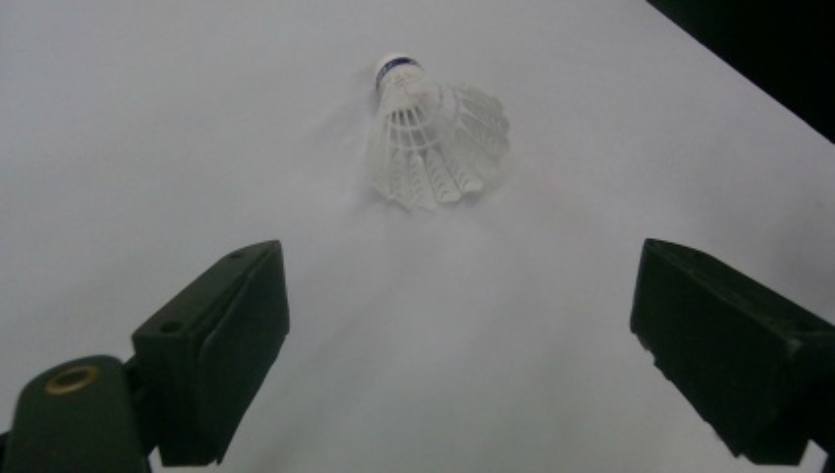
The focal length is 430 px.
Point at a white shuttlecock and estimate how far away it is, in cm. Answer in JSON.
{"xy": [440, 146], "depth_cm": 21.9}
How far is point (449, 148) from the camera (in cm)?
21.5
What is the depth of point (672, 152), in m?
0.28
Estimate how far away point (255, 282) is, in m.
0.08
